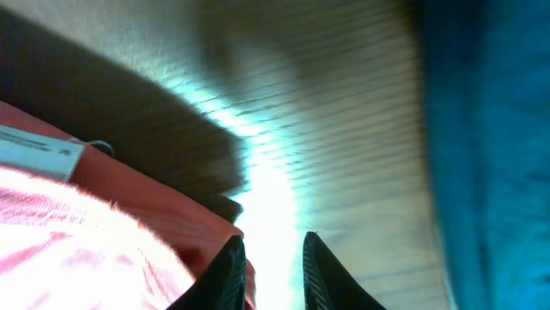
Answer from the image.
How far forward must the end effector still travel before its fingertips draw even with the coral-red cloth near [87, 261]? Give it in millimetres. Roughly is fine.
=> About 38 millimeters.
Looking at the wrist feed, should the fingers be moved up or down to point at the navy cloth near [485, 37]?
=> Up.
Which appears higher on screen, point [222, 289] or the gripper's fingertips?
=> The gripper's fingertips.
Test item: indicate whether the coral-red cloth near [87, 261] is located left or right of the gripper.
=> Left.
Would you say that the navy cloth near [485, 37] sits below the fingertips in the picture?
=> No.
